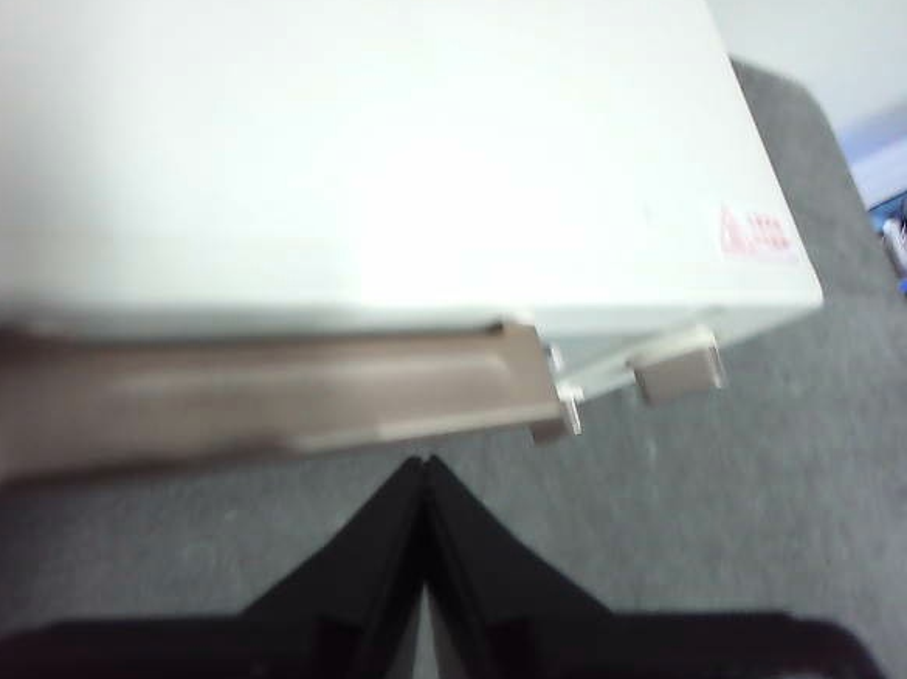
1. How much does the wrist need to advance for the fingertips to be even with the handle @ (258, 400)? Tell me briefly.
Around 2.3 cm forward.
2. How far do I shift left or right to line up with the handle @ (258, 400)? Tell me briefly.
About 3.4 cm to the left, I think.
